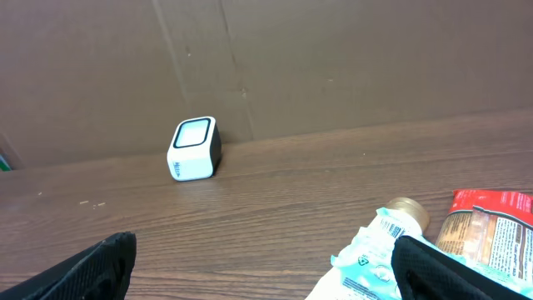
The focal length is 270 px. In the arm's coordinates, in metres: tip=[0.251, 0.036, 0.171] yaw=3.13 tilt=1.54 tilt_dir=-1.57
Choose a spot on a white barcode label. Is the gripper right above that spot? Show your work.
White barcode label: at (393, 229)
Spot straight below the gripper: below the image
Offset right in the image ≈ 0.095 m
Offset up in the image ≈ 0.117 m
Image right, in the arm's axes = (cos(yaw), sin(yaw)) = (cos(3.13), sin(3.13)) = (-1.000, 0.012)
Image up, in the arm's axes = (-sin(yaw), cos(yaw)) = (-0.012, -1.000)
Move = offset right × image right + offset up × image up = 0.095 × (-1.000, 0.012) + 0.117 × (-0.012, -1.000) = (-0.096, -0.116) m
Goal = tip + move = (0.251, 0.036) + (-0.096, -0.116) = (0.155, -0.080) m
Distance to move = √((-0.096)² + (-0.116)²) = 0.151 m
Lined up (within 0.02 m)? 0.151 ≥ 0.02, so no
